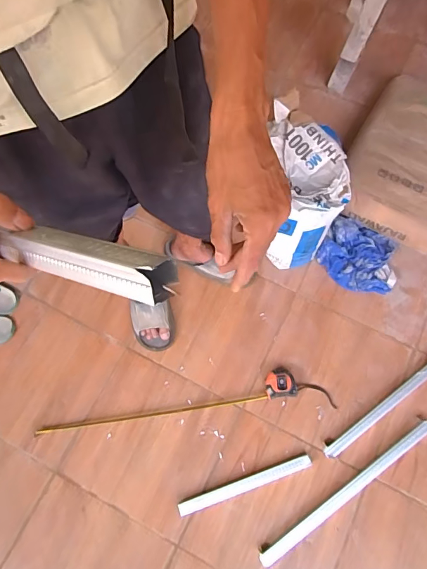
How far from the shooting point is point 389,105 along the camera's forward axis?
1.461 meters

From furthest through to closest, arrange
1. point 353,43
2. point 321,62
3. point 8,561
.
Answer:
point 321,62 → point 353,43 → point 8,561

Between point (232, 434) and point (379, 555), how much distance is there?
0.489 meters

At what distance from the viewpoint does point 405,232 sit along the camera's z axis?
1.287 metres

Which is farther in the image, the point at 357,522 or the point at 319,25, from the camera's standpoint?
the point at 319,25

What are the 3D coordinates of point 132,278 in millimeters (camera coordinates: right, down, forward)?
(-58, -5, 298)

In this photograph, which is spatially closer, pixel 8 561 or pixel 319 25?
pixel 8 561

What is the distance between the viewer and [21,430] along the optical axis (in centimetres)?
120.3

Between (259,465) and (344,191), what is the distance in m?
0.807

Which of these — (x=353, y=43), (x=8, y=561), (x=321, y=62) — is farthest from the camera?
(x=321, y=62)

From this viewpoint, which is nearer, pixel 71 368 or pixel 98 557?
pixel 98 557

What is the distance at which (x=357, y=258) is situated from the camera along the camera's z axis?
133.0cm

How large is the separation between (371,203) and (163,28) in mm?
1026

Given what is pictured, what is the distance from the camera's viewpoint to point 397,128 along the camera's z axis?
1410mm

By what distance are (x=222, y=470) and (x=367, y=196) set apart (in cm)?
94.8

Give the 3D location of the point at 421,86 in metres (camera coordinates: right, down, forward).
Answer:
(0.775, -0.738, 1.519)

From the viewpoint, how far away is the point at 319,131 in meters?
1.179

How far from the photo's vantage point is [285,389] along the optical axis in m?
1.204

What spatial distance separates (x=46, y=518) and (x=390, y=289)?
1.216 metres

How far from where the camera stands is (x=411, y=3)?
180.2 cm

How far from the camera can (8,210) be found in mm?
360

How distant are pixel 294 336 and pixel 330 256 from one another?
0.289 m

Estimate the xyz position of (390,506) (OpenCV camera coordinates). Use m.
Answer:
(0.481, 0.604, 1.134)
